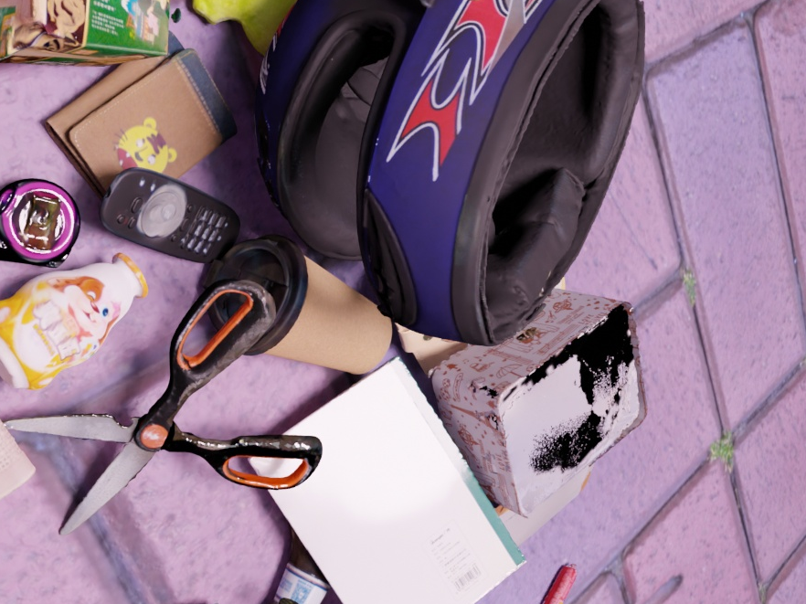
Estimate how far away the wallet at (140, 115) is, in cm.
59.2
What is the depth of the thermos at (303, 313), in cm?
64.9
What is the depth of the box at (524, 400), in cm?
76.5
